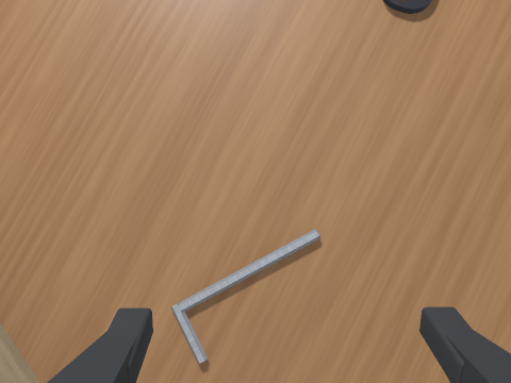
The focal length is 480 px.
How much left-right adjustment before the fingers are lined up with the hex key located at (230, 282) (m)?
That's 0.017m left.
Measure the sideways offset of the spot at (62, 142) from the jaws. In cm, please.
Should be 8.8cm left.
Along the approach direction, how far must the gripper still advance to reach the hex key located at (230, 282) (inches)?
Looks like 2.2in.
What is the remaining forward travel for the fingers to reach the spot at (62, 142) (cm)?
Looks like 8.8cm.
